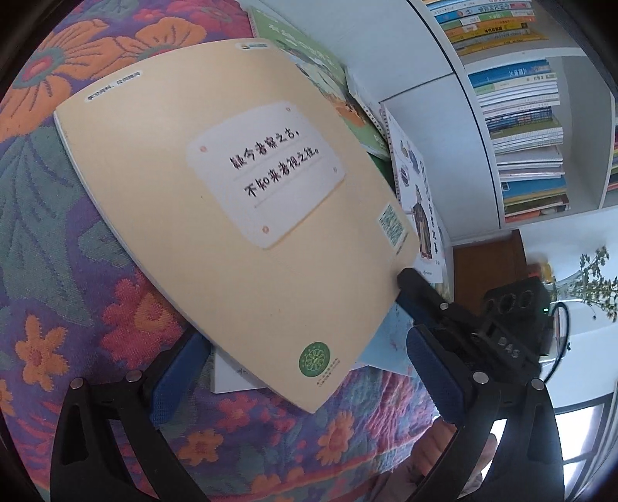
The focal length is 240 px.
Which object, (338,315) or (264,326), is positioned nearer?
(264,326)

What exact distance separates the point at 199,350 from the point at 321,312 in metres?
0.067

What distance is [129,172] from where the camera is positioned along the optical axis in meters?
0.075

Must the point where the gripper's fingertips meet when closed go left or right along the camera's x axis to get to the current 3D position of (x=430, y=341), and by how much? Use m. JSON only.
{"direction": "right", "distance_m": 0.051}

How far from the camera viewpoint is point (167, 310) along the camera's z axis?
3.53 inches

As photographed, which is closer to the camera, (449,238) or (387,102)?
(387,102)

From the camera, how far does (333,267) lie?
0.135m

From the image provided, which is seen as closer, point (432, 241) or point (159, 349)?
point (159, 349)

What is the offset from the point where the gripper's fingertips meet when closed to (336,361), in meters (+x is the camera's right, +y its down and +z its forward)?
(0.018, 0.026, 0.001)

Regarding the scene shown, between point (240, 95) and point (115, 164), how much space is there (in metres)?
0.079

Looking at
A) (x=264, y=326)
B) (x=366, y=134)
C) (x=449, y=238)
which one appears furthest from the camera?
(x=449, y=238)

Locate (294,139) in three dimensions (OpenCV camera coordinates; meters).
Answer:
(-0.007, -0.071, 0.129)

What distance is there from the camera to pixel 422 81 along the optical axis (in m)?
0.271

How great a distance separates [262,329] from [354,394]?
0.410 feet

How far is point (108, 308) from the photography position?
7.0cm

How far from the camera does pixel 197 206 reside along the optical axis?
0.093m

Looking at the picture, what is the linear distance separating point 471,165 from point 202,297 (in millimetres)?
534

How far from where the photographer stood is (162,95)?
82mm

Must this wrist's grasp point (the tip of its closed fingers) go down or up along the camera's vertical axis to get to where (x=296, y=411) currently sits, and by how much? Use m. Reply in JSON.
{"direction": "down", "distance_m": 0.065}

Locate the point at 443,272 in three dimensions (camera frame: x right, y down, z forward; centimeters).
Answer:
(24.2, 2.4, 37.2)

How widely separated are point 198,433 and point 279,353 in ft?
0.205

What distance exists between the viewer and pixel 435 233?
0.334 meters

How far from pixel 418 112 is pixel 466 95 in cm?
10.0

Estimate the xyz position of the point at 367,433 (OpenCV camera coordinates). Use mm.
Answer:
(61, 176, 187)

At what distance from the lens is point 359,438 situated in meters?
0.177

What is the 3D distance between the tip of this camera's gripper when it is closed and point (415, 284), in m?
0.082

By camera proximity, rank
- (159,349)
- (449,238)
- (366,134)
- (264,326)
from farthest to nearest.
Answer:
(449,238) → (366,134) → (264,326) → (159,349)
